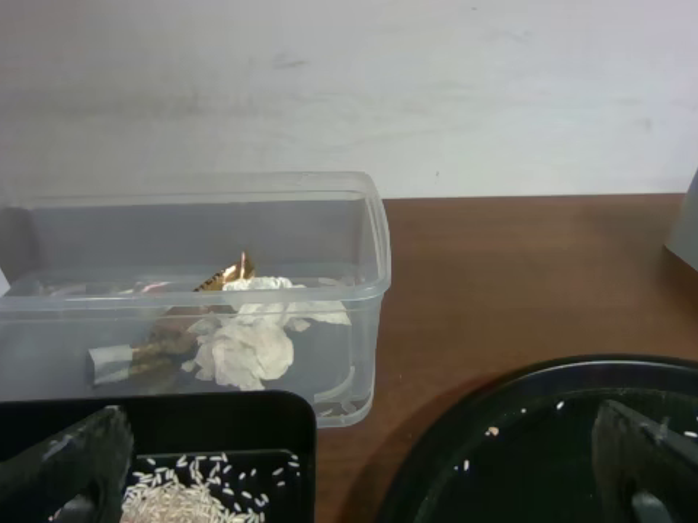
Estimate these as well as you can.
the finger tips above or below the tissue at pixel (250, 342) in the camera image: below
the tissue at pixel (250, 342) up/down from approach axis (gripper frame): down 0.093 m
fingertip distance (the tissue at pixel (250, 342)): 0.196 m
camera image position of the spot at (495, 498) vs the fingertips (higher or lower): lower
